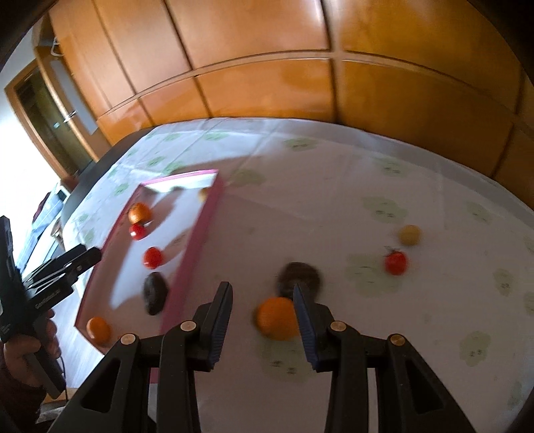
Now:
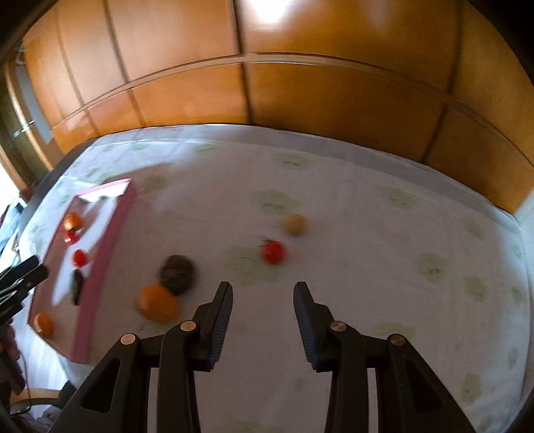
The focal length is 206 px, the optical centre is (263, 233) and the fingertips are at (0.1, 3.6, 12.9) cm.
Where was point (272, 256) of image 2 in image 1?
[395, 267]
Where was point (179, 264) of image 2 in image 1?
[306, 274]
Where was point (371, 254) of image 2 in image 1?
[467, 267]
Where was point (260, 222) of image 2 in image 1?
[375, 230]
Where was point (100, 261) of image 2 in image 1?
[187, 263]
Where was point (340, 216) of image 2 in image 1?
[442, 228]
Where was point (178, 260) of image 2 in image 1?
[304, 269]
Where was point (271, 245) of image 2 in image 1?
[394, 255]
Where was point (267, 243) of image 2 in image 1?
[391, 253]
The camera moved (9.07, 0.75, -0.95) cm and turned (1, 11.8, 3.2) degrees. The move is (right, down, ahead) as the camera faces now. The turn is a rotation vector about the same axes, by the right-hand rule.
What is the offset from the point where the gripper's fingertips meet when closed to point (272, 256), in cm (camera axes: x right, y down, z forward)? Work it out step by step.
In image 1: (395, 267)
Lens distortion: too large to triangulate
Estimated depth: about 21.2 cm
Right of the camera = (x - centre x) * depth / focal length = (272 - 263) * 21.2 / 206 = 0.9 cm
Down from the camera = (y - centre y) * depth / focal length = (256 - 233) * 21.2 / 206 = 2.4 cm
Offset = (right, down, depth) - fingertips = (0.9, 2.4, 21.2) - (0.1, 3.6, 12.9) = (0.8, -1.2, 8.3) cm
Would the fingertips close on that exact spot? no
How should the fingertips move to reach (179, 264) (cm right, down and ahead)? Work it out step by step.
In image 1: (306, 274)
Lens distortion: too large to triangulate
Estimated depth: about 20.2 cm
Right of the camera: about -8.8 cm
Down from the camera: about 3.3 cm
Offset = (right, down, depth) - fingertips = (-8.8, 3.3, 20.2) - (0.1, 3.6, 12.9) = (-8.9, -0.3, 7.3) cm
Would the fingertips close on that exact spot? no
